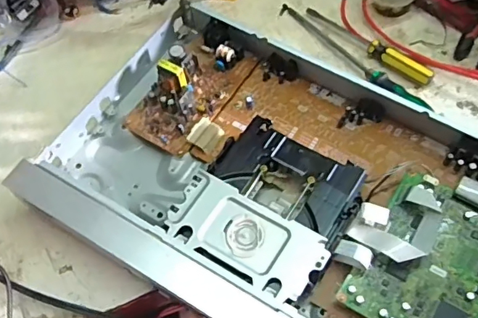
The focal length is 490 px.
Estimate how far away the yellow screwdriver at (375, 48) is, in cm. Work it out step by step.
Edge pixels: (309, 8), (430, 82)
Physical size parallel to the image plane ≈ 16.1 cm
Size in the image = √((430 − 309)² + (82 − 8)²) = 142 px
Depth = focal length × physical size / size in the image = 490 × 16.1 / 142 = 55.6 cm
